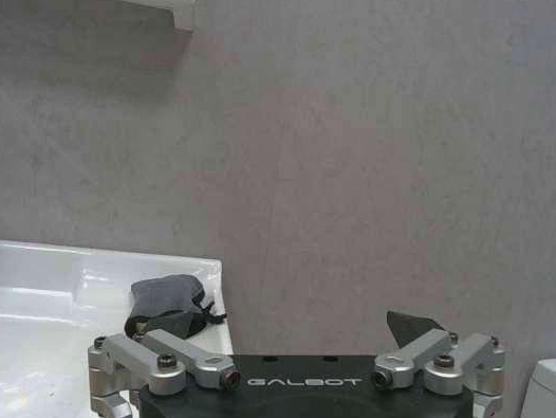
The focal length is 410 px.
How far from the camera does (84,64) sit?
620 mm

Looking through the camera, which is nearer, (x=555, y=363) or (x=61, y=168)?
(x=61, y=168)

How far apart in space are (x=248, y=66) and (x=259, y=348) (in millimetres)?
496

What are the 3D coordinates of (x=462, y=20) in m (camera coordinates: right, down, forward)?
(0.323, -0.330, 0.734)

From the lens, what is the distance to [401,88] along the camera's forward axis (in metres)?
0.73

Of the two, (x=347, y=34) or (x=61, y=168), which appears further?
(x=347, y=34)

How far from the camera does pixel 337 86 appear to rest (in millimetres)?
706

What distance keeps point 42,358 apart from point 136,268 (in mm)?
181

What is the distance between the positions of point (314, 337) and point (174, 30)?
1.894ft

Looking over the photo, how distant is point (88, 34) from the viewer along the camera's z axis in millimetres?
616

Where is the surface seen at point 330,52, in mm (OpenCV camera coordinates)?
(87, -261, 696)

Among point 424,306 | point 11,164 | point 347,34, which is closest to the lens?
point 11,164

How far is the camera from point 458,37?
0.74 meters

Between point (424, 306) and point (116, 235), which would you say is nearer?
point (116, 235)

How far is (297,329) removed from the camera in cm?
75.2

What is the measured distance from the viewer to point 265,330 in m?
0.74

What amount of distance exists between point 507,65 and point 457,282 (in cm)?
41.2

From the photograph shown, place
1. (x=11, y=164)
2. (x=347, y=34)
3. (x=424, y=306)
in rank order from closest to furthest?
(x=11, y=164), (x=347, y=34), (x=424, y=306)

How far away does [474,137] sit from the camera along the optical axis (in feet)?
2.51

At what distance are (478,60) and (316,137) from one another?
0.33 metres

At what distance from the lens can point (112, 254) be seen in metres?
0.65

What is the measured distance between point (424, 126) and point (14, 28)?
674 millimetres

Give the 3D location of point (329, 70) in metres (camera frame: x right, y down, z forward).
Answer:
(0.086, -0.233, 0.700)
